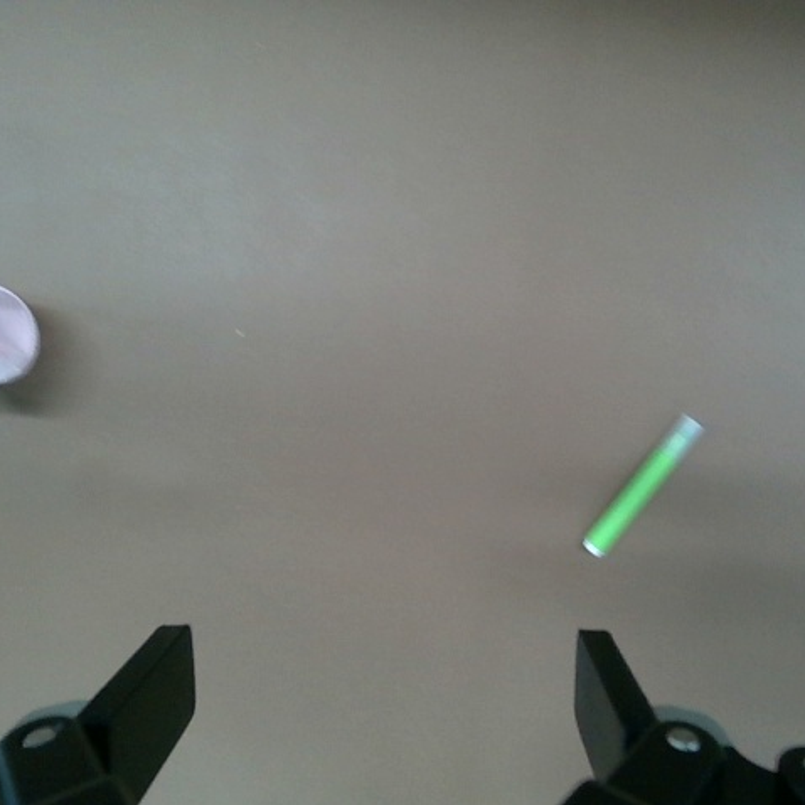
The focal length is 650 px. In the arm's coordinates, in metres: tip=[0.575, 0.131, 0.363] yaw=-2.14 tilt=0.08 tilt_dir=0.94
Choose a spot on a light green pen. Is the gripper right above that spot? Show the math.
Light green pen: pixel (664, 458)
Spot straight below the gripper: (454, 430)
Error right in the image ≈ 0.164 m
Error up in the image ≈ -0.022 m
Image right, in the arm's axes = (cos(yaw), sin(yaw)) = (cos(-2.14), sin(-2.14)) = (-0.539, -0.842)
Image up, in the arm's axes = (-sin(yaw), cos(yaw)) = (0.842, -0.539)
Move = error right * image right + error up * image up = 0.164 * (-0.539, -0.842) + (-0.022) * (0.842, -0.539) = (-0.107, -0.126) m
Target = tip + move = (0.575, 0.131) + (-0.107, -0.126) = (0.468, 0.005) m
Length of the move = sqrt((-0.107)^2 + (-0.126)^2) = 0.165 m
Lined up (within 0.02 m)? 0.165 >= 0.02, so no
